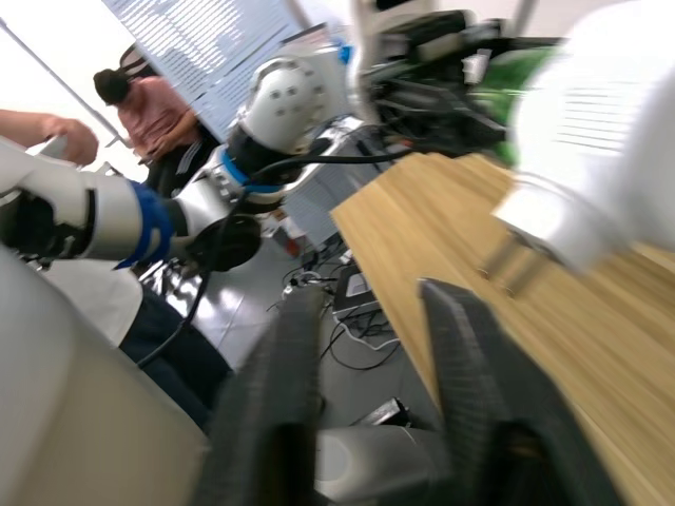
Measured from the camera, the closer of the surface at 300,389 and the surface at 132,209 is the surface at 300,389.
From the viewpoint of this photo, the surface at 25,163 is 27 cm away.
In this image, the depth of the surface at 180,27 is roughly 131 cm.
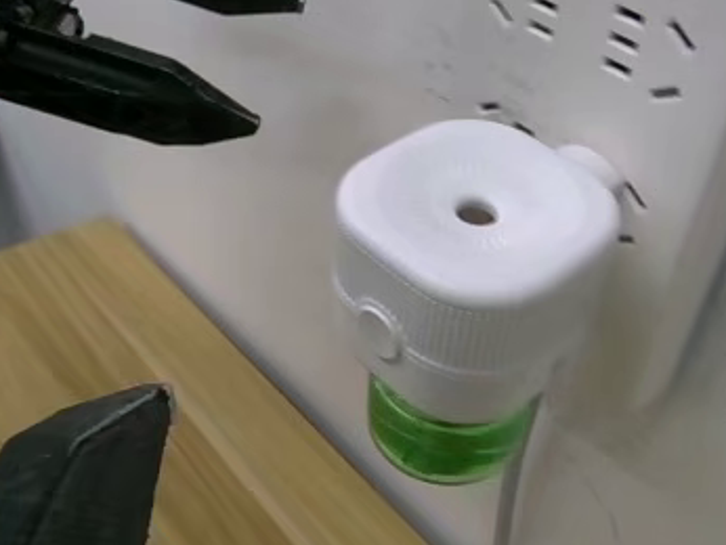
Measured from the camera, the closer of the surface at 630,95 and the surface at 225,453 is the surface at 630,95.
From the viewpoint of this photo, the heater at pixel 473,252 is 16 cm away.
In this image, the depth of the surface at 668,288 is roughly 19 cm.
